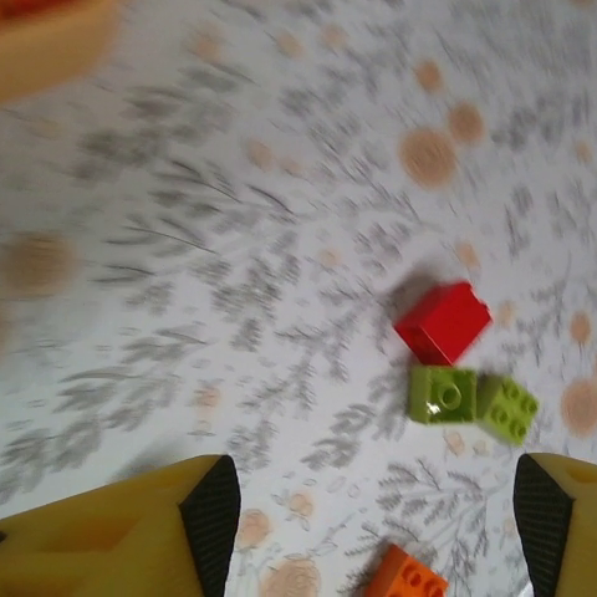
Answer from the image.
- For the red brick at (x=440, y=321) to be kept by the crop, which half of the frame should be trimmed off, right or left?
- Left.
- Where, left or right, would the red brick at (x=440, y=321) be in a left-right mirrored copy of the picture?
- Left.
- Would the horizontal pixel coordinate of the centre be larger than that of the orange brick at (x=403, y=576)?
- No.
